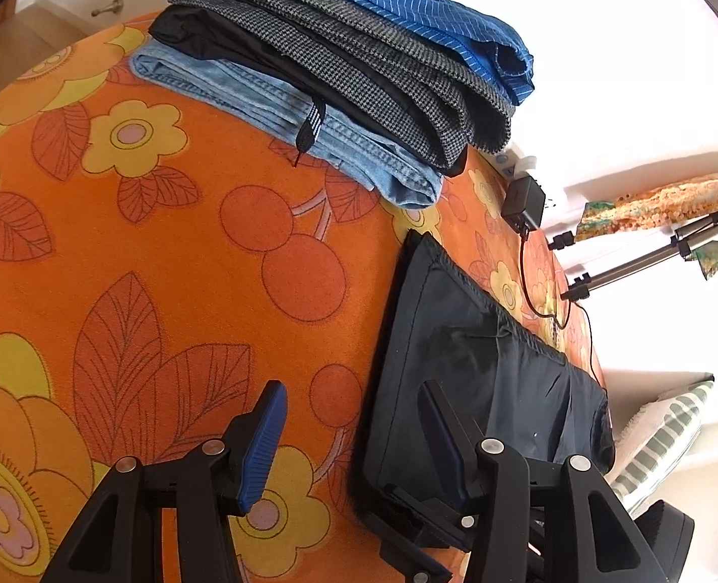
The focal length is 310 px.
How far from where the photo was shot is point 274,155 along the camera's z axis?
17.7 centimetres

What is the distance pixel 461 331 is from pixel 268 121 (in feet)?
0.65

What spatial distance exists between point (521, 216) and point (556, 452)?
0.964ft

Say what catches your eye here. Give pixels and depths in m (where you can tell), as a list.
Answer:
- cable [522,262]
- orange flower-print cloth [157,253]: 0.122 m

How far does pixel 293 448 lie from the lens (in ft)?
0.43

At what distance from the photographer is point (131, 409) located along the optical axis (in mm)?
96

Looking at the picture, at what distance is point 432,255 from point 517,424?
6.77 inches

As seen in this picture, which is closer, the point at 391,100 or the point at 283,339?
the point at 283,339

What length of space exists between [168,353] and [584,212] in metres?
0.53

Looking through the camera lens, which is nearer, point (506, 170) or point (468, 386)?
point (468, 386)

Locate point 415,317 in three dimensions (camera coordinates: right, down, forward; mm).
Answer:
(37, 17, 197)

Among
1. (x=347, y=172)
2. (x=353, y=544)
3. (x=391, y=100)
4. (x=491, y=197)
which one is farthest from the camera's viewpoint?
(x=491, y=197)

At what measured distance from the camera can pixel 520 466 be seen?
64mm

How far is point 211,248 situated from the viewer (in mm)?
139

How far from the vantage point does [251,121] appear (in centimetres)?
17.1

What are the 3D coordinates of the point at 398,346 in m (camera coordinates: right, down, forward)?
(0.024, 0.032, 0.181)

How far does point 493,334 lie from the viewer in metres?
0.24

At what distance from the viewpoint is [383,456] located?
0.502ft
